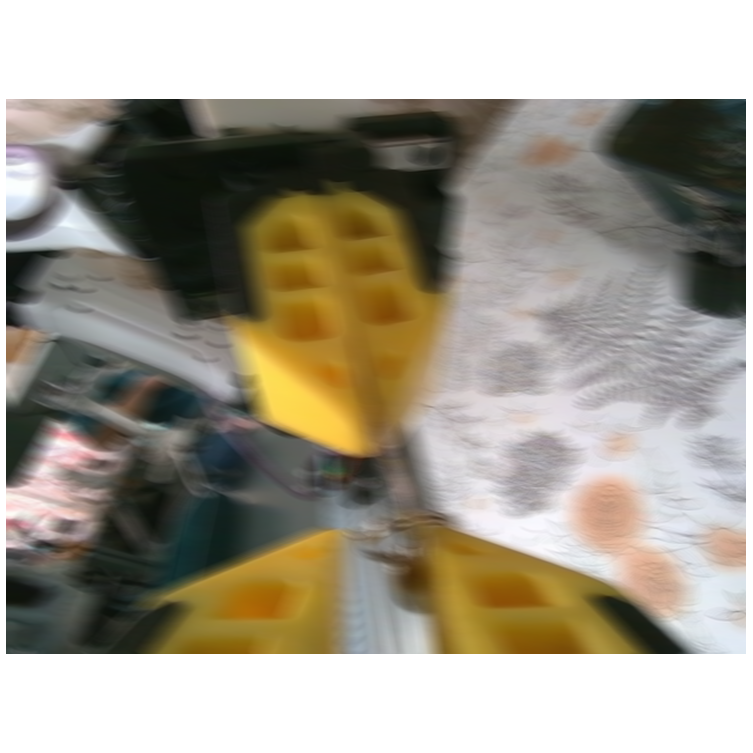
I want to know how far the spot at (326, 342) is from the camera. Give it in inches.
3.9 inches
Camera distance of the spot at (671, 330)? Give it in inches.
10.4 inches
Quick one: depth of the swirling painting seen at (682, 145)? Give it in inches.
8.6 inches
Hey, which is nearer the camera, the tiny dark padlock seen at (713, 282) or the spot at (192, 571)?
the tiny dark padlock seen at (713, 282)
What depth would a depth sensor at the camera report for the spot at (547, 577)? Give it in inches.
2.7 inches
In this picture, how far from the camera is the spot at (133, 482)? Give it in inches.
144.8 inches
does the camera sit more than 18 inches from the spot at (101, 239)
no
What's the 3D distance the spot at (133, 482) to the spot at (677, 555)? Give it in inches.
163.7 inches
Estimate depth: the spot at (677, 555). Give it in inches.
8.3 inches
